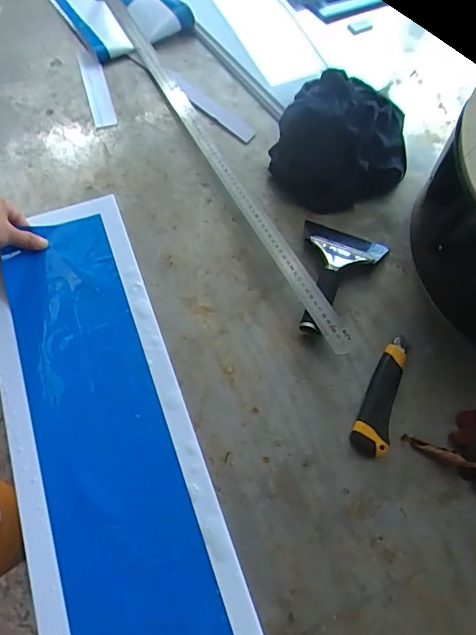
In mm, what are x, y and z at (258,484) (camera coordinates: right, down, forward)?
(23, 184, 507)

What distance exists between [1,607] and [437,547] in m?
1.065

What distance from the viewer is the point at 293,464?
51.8cm

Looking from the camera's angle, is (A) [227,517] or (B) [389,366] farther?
(B) [389,366]

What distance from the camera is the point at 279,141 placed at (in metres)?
0.709

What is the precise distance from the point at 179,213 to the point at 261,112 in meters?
0.262

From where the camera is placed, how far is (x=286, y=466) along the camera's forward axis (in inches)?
20.33

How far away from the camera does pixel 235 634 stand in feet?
1.447

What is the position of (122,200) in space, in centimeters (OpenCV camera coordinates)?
(-17.3, -17.4, 68.4)

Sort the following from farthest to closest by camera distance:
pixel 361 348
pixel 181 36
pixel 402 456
pixel 181 36, pixel 361 348, pixel 402 456

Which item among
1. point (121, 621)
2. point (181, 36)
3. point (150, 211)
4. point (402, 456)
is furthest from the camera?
point (181, 36)

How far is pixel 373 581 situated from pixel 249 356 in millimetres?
275

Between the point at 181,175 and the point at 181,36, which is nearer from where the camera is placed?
the point at 181,175

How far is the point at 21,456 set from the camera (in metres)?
0.518

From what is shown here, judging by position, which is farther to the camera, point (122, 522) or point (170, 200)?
point (170, 200)

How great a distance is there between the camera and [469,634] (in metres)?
0.446

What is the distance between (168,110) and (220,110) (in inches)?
3.55

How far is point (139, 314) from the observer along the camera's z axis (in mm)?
598

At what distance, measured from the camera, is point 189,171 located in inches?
28.14

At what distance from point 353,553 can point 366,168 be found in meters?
0.510

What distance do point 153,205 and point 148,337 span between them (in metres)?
0.218

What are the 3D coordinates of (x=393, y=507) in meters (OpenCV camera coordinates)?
(0.169, 0.207, 0.500)

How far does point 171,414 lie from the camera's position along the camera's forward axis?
0.528m
